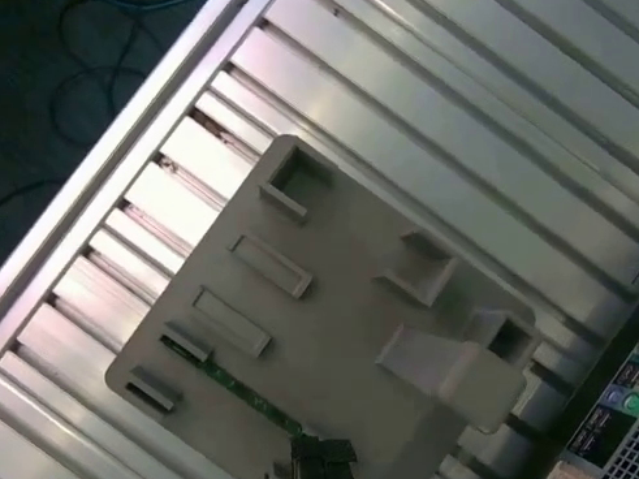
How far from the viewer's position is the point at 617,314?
14.50 inches

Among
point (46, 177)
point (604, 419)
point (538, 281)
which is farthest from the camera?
point (46, 177)

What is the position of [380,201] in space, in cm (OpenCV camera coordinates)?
(4.1, -2.6, 35.2)

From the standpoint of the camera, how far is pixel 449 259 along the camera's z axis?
32.1cm

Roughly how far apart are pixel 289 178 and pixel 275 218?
0.027 m

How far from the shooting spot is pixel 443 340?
0.817ft

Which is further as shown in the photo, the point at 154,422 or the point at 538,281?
the point at 538,281

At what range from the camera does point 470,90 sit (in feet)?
1.222

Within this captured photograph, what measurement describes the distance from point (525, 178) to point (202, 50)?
24.2 centimetres

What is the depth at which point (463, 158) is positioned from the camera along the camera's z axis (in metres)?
0.368

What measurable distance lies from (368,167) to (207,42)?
0.142 m

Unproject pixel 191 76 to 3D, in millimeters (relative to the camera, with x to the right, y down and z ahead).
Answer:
(-88, -113, 355)

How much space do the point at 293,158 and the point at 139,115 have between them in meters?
0.115

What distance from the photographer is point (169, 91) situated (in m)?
0.357

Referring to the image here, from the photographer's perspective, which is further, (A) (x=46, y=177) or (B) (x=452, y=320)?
(A) (x=46, y=177)

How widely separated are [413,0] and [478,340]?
241 mm

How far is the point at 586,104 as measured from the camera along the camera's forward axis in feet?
1.242

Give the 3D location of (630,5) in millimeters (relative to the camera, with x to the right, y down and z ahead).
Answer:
(222, -167, 387)

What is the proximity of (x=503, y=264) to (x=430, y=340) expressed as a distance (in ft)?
0.394

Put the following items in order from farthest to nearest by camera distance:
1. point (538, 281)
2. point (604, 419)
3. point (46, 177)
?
point (46, 177), point (538, 281), point (604, 419)

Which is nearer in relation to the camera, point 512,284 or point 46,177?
point 512,284

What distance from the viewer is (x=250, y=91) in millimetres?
360

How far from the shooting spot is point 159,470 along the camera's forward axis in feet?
1.087
